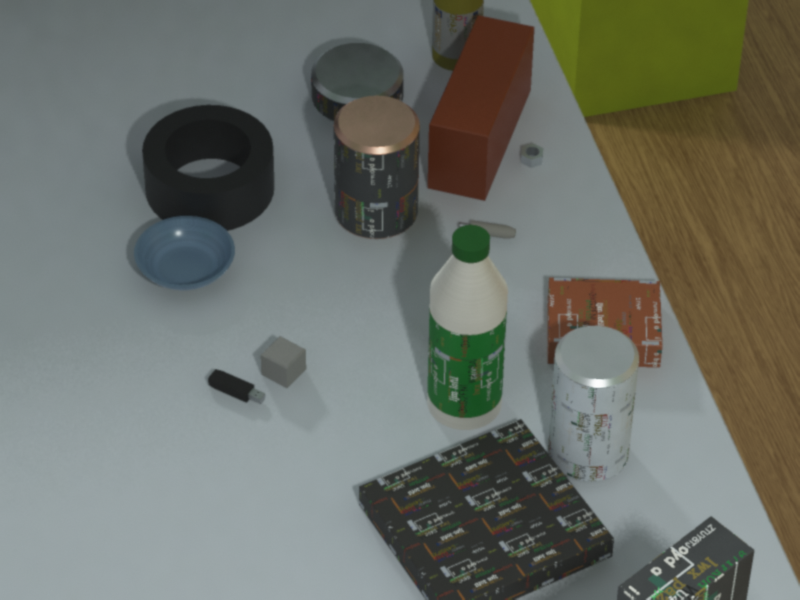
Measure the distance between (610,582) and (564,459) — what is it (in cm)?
11.4

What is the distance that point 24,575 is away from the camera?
7.049 ft

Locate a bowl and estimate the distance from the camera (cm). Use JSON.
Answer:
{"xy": [184, 252], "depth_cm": 239.3}

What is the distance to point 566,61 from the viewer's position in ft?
12.07

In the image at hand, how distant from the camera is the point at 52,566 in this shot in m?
2.15

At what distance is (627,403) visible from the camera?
2.16 m

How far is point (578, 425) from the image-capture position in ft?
7.12

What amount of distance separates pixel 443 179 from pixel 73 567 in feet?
1.71

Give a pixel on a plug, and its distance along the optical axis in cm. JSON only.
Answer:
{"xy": [494, 229], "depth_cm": 240.8}

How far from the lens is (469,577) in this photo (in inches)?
83.48

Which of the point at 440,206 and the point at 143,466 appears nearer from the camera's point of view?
the point at 143,466

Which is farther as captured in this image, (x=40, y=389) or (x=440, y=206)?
(x=440, y=206)

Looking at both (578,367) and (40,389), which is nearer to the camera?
(578,367)

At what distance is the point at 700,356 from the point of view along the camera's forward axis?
3.40 meters

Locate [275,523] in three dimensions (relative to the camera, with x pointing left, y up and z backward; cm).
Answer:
(9.9, -17.8, -218.7)

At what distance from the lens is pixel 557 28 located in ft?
12.12

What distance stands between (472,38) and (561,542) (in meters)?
0.55

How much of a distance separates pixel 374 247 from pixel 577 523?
0.37 m

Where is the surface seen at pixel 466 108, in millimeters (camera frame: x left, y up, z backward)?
(-59, 169, -2415)
